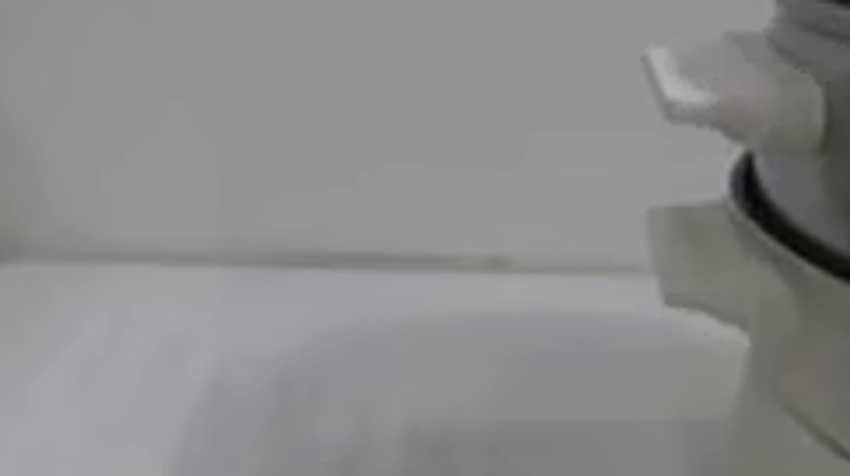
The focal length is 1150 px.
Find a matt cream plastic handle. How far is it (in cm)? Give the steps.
Location: (729, 85)
Edge pixels: (659, 94), (820, 94)
Size in pixels = 820 - 659 = 161 px
Actual size ~ 4.5 cm
Depth = focal length * actual size / size in pixels = 1150 * 4.5 / 161 = 32.1 cm
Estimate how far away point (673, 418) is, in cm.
54.8
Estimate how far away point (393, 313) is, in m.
0.665
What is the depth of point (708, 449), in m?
0.521
